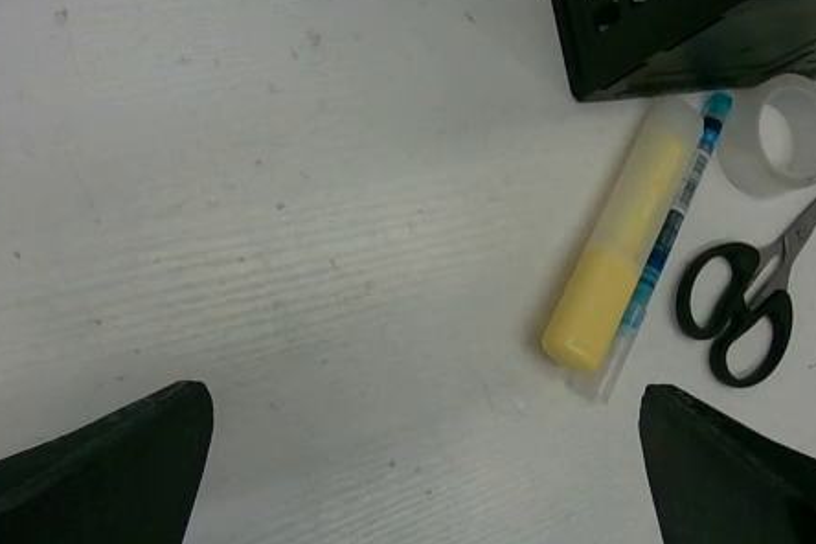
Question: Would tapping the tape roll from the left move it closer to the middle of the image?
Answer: no

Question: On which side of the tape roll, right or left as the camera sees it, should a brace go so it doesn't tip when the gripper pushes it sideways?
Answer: right

